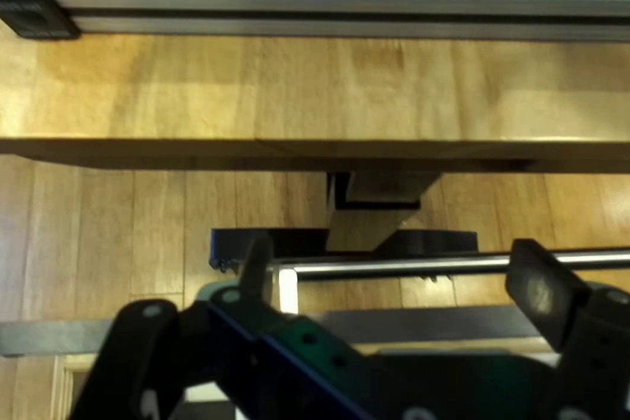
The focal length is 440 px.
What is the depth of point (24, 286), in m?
1.163
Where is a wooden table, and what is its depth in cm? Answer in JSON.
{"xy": [279, 93], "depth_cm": 26.3}
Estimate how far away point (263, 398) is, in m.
0.099
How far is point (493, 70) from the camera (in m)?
0.262
